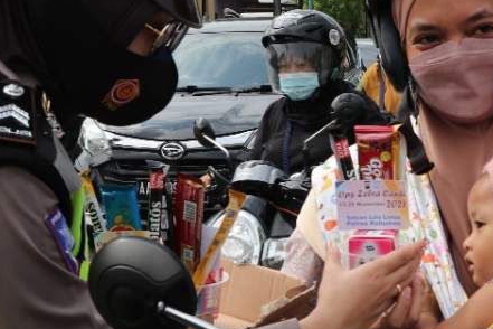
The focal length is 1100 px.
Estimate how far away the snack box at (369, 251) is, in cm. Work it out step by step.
Endpoints: (346, 254), (398, 234)
Real size ~ 8.8 cm
Size in pixels = sqrt((398 - 346)**2 + (254 - 234)**2) = 56 px
Distance from the camera = focal length * real size / size in pixels = 1100 * 8.8 / 56 = 172.9 cm
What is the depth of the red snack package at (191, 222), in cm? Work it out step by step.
Endpoints: (196, 178), (190, 269)
Real size ~ 34.4 cm
Size in pixels = sqrt((196 - 190)**2 + (269 - 178)**2) = 91 px
Distance from the camera = focal length * real size / size in pixels = 1100 * 34.4 / 91 = 415.8 cm
